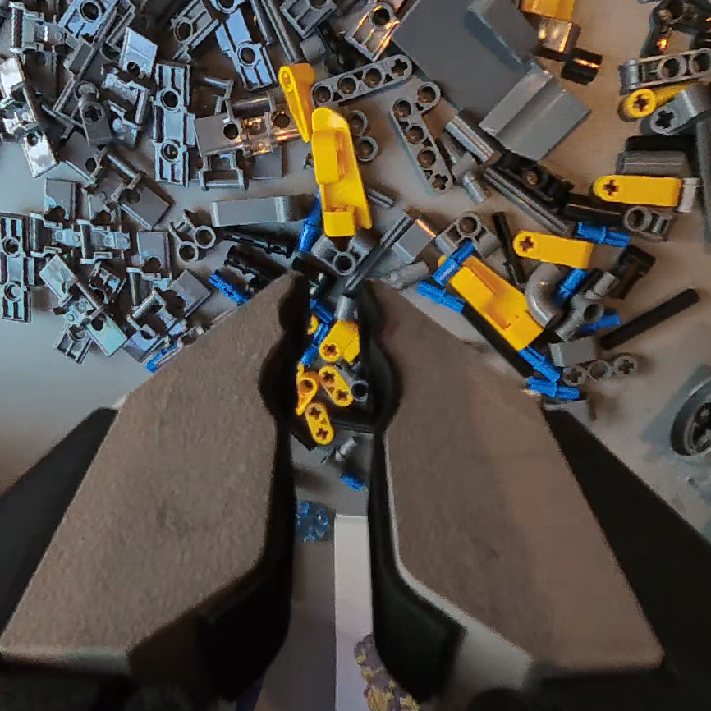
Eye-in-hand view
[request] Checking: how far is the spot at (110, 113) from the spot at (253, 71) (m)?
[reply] 0.047 m
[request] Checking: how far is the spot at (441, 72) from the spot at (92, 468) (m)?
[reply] 0.157 m
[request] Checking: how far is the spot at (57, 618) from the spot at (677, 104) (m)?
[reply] 0.193 m
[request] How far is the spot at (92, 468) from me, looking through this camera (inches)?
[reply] 3.3 in
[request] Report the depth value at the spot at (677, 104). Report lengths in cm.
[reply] 18.5 cm
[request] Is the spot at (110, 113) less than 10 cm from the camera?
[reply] no
